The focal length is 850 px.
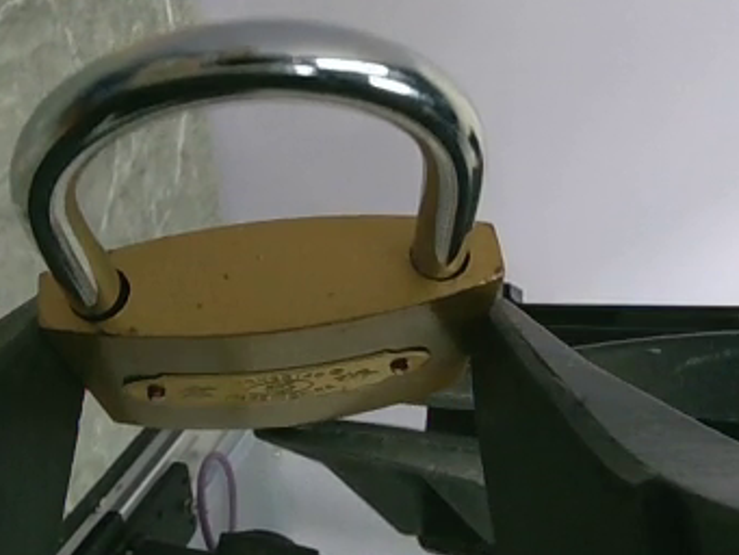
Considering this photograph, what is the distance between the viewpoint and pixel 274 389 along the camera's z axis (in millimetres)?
125

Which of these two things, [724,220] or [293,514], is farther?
[293,514]

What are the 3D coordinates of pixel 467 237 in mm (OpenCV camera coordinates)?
(13, -5, 114)

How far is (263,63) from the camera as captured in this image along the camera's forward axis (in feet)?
0.261

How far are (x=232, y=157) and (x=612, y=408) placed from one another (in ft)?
2.288

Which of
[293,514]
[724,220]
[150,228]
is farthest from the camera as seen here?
[293,514]

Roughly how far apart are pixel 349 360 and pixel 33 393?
0.142 feet

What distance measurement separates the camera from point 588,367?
10.9 centimetres

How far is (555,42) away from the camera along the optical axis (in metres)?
0.647

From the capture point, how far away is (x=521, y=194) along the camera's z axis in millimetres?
706

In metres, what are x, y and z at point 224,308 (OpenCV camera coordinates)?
(-0.020, 0.004, 0.118)

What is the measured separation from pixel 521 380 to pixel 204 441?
65.6cm

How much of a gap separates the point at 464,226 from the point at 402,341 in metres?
0.023

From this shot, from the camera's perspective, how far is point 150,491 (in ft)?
2.105

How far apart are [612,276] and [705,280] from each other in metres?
0.071

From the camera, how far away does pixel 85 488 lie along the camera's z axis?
0.572m

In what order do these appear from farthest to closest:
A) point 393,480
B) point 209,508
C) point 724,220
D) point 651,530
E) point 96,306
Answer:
point 209,508 > point 724,220 > point 393,480 > point 96,306 > point 651,530

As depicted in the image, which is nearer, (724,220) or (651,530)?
(651,530)

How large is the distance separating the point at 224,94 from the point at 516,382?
0.055 metres

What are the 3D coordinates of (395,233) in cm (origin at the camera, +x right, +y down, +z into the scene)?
(0.4, -0.7, 12.4)

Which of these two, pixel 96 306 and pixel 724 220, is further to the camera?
pixel 724 220

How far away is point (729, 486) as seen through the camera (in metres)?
0.070

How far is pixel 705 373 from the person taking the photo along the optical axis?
189 mm
